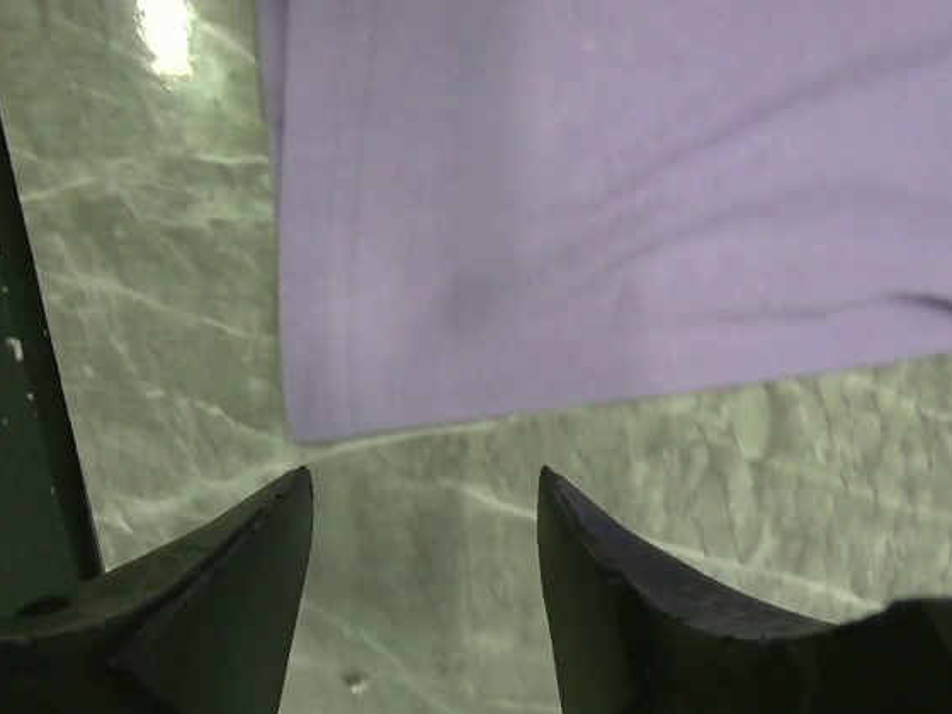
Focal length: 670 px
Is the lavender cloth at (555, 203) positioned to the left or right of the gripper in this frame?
right

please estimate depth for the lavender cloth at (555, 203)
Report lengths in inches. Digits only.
7

